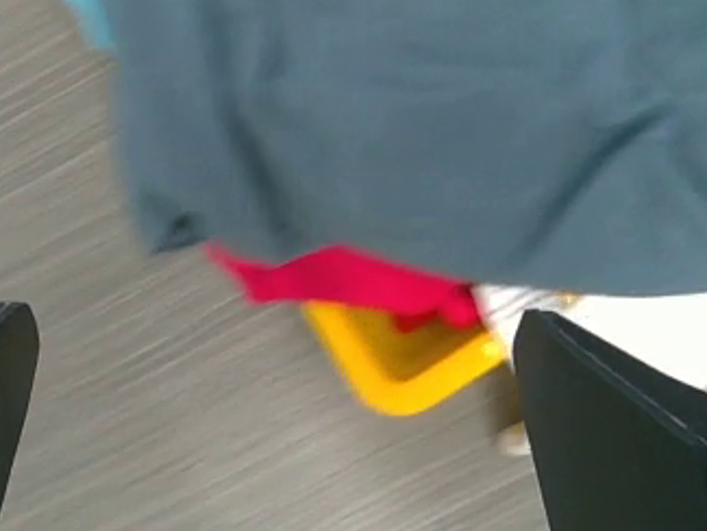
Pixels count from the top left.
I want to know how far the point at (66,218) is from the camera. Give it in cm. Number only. 39
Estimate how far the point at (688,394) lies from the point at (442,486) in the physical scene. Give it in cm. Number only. 27
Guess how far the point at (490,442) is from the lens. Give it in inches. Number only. 14
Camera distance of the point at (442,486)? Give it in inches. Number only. 14
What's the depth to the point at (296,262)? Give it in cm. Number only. 30
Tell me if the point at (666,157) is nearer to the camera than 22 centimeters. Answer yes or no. no
